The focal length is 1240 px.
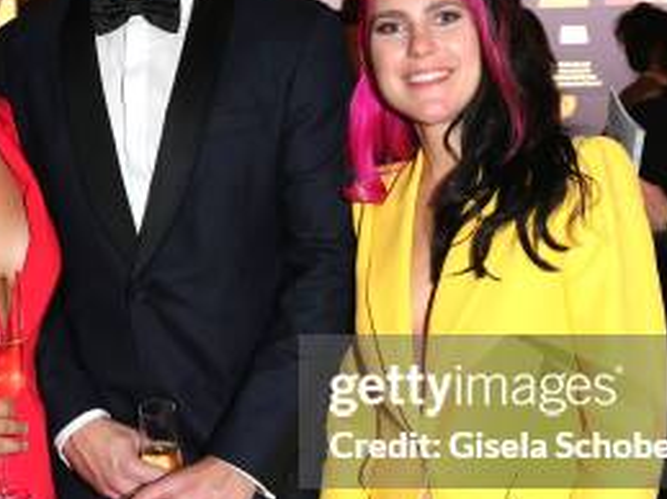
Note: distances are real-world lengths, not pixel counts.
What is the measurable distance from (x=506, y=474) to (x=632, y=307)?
31cm

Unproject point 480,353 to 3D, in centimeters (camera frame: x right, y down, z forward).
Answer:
(21, 15, 189)

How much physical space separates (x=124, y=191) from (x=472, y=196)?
576 mm

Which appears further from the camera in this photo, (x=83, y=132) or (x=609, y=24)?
(x=609, y=24)

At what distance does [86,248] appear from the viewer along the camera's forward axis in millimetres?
2082

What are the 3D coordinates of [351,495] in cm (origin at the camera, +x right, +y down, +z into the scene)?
(3, 40, 202)

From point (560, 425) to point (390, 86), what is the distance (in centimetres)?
58

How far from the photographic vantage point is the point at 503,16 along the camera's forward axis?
2006 mm

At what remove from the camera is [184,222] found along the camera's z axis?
6.77ft

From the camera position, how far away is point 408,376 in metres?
1.95

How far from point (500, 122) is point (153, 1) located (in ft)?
2.05

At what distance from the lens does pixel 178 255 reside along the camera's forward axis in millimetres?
2064

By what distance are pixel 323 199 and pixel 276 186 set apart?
8 cm

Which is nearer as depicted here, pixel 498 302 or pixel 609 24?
pixel 498 302

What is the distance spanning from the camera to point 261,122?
2.11m

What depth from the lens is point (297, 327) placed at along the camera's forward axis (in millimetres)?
2090

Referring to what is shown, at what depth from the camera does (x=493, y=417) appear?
6.19ft

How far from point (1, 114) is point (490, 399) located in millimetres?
972

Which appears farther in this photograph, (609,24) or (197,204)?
(609,24)

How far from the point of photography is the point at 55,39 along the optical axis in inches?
86.9

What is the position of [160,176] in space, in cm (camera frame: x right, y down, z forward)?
(-29, -12, 205)
